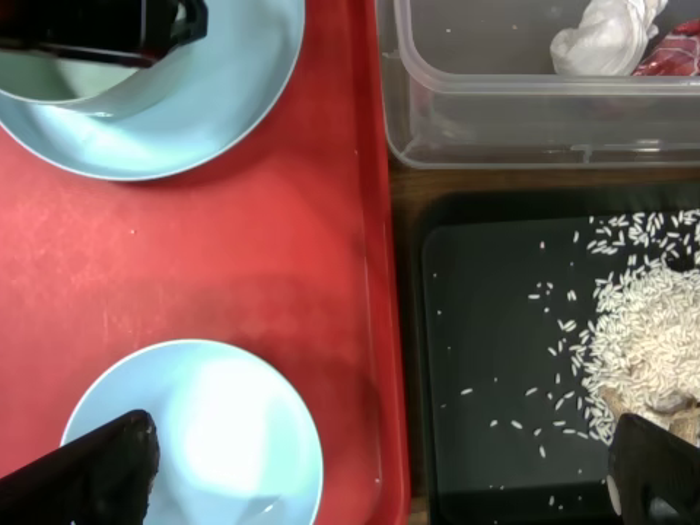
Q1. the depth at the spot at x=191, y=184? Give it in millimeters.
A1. 274 millimeters

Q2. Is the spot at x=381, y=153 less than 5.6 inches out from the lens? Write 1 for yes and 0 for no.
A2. 0

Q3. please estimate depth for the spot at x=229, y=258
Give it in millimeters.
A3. 268 millimeters

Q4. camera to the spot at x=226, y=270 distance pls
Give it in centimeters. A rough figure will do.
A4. 27 centimeters

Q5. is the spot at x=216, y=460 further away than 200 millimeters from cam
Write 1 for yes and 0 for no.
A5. 1

